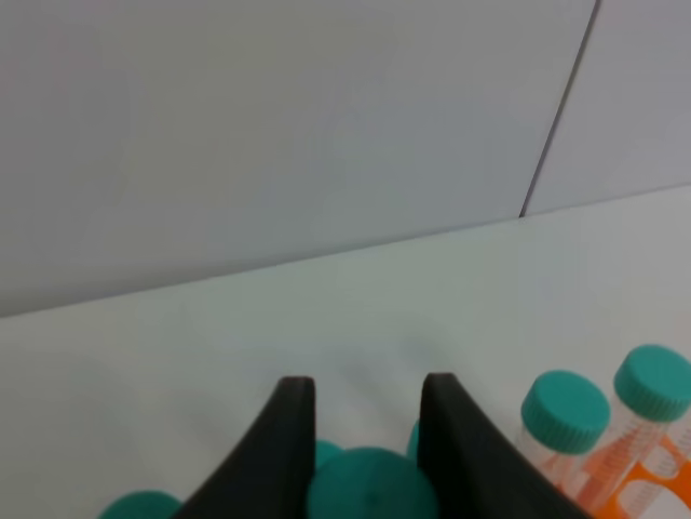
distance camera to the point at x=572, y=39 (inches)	16.4
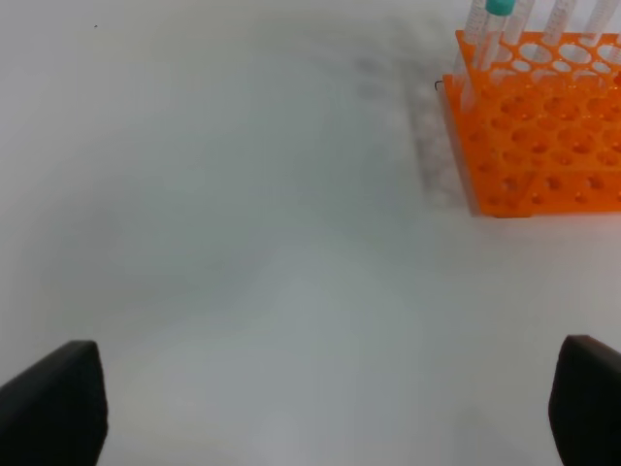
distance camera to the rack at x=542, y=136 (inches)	18.6
